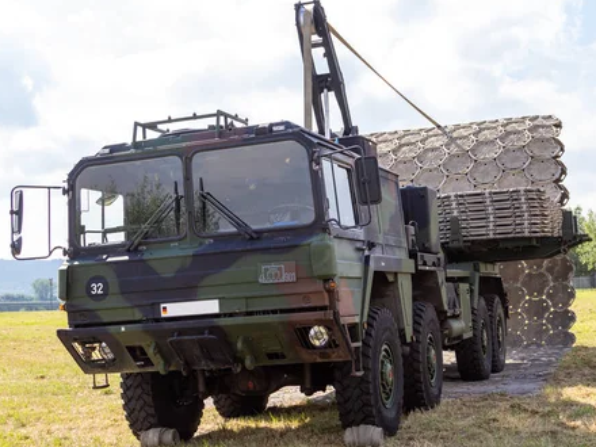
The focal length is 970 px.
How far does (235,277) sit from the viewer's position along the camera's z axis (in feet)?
24.3

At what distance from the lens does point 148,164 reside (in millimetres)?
7966

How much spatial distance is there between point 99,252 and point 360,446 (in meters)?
2.64

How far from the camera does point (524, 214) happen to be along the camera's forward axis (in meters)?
13.7

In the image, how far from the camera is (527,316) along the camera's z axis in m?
17.9

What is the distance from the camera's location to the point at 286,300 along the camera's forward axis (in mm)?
7283

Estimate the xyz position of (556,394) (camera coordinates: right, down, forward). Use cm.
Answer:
(283, 188, 1061)

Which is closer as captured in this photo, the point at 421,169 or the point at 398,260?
the point at 398,260

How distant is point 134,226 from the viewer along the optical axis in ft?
26.1

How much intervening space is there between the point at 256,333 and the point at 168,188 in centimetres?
142

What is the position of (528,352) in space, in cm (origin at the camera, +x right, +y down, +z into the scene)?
(409, 229, 1715)

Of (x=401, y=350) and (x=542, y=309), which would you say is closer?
(x=401, y=350)

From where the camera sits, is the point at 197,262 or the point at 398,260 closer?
the point at 197,262

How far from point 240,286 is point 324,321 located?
706mm

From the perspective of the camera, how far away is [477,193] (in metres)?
13.9

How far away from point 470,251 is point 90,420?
6308 mm

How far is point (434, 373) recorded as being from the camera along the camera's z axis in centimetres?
1021

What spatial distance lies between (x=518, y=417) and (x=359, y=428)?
1920 millimetres

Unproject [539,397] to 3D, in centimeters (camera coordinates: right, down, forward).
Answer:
(262, 189, 1050)

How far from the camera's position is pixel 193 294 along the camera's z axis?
753cm

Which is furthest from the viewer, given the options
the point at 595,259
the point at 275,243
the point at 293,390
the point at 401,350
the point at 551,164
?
the point at 595,259

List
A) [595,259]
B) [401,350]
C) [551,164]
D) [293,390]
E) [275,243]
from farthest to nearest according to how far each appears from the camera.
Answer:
[595,259] > [551,164] > [293,390] > [401,350] > [275,243]

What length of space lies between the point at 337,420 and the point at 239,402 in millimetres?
1227
